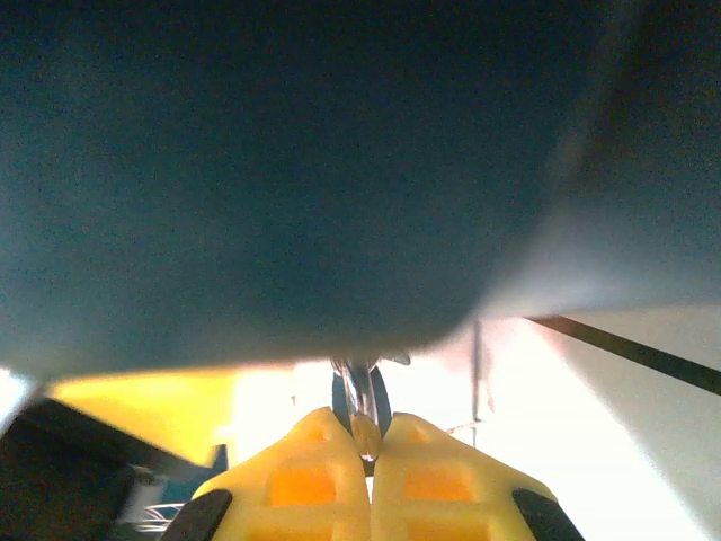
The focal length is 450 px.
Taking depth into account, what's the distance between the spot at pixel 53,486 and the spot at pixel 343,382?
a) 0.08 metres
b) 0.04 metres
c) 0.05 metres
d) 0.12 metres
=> d) 0.12 metres
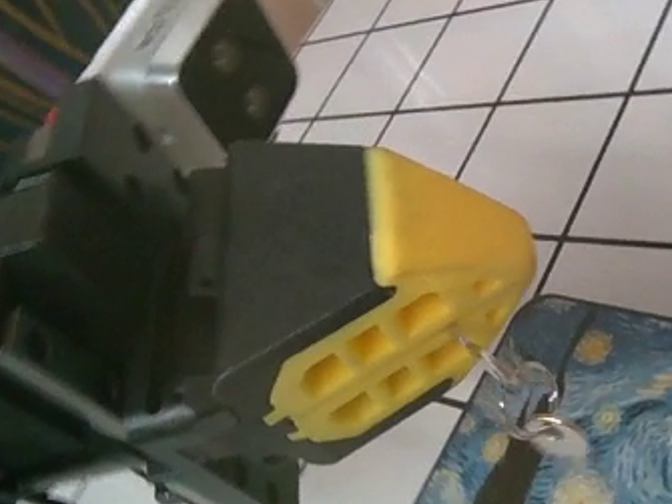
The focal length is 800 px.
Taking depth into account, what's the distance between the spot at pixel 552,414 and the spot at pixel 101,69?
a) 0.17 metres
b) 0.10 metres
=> a) 0.17 metres
